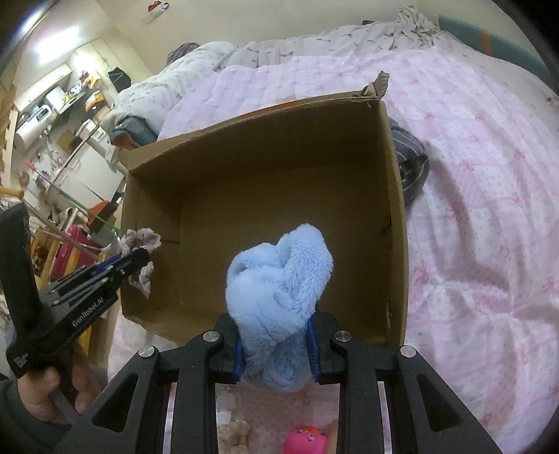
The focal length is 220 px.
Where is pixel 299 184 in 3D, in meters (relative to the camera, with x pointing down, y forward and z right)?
(-0.065, 0.236, 0.024)

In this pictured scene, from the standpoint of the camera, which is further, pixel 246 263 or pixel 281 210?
pixel 281 210

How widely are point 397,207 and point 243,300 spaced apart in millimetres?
100

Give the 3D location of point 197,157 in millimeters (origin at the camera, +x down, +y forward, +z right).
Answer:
(-89, 203, -84)

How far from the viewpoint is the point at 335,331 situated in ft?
0.278

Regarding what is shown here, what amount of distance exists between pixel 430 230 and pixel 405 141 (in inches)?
4.22

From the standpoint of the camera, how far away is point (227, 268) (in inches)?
10.23

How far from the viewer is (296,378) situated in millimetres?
93

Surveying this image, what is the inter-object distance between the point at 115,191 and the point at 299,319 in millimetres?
2941

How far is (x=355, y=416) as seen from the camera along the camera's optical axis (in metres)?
0.042

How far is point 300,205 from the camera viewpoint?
0.234 m

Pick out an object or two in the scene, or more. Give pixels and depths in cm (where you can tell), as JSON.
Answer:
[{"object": "dark striped garment", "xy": [411, 168], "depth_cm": 20.2}, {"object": "beige plush", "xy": [234, 433]}, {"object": "empty open cardboard box", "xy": [266, 182], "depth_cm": 25.3}, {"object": "fluffy light-blue cloth", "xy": [280, 276], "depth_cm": 9.8}, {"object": "pink toy", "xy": [306, 442]}, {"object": "quilt", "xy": [489, 210]}]

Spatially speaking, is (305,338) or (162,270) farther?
(162,270)

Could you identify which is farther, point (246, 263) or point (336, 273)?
point (336, 273)

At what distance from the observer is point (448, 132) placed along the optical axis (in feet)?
0.756

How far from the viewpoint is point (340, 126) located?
0.493 ft

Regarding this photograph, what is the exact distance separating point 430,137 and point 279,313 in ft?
1.095

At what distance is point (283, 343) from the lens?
9.1cm
